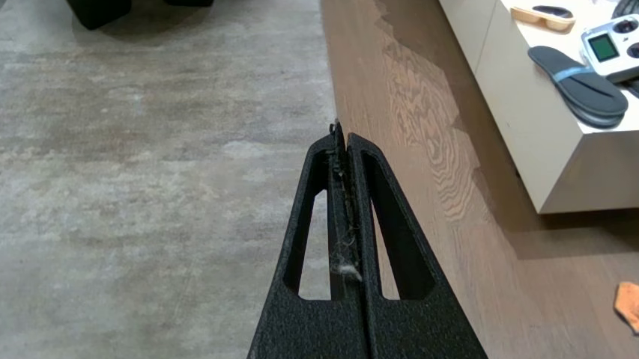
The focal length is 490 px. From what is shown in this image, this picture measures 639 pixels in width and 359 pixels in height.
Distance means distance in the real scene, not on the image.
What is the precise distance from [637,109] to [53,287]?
1473 millimetres

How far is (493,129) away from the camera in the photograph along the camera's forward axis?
1.623m

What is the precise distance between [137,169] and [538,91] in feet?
3.829

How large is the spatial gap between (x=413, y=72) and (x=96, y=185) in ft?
3.848

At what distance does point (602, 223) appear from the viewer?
137.8 centimetres

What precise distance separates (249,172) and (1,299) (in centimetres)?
74.4

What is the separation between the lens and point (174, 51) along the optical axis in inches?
74.42

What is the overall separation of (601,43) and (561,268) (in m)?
0.572

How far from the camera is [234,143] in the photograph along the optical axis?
5.158ft

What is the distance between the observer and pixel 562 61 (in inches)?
45.24

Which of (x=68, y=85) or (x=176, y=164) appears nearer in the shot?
(x=176, y=164)

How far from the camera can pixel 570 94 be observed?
1077 mm

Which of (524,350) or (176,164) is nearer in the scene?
(524,350)

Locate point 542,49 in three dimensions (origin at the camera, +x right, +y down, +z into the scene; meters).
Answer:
(0.543, -0.317, 1.195)

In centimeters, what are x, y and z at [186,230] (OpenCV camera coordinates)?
(-37.9, 14.7, 135.0)

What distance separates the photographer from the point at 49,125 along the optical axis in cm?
161.9

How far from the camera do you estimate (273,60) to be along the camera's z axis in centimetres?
185.6

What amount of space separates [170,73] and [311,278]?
1052mm

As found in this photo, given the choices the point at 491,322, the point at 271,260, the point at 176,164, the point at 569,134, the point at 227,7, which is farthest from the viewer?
the point at 227,7

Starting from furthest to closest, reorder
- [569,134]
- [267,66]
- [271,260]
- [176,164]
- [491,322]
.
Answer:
[267,66]
[176,164]
[271,260]
[491,322]
[569,134]

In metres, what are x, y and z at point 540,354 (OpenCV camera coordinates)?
(0.511, 0.409, 1.136)

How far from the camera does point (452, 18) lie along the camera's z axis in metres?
1.838

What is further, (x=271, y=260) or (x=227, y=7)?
(x=227, y=7)
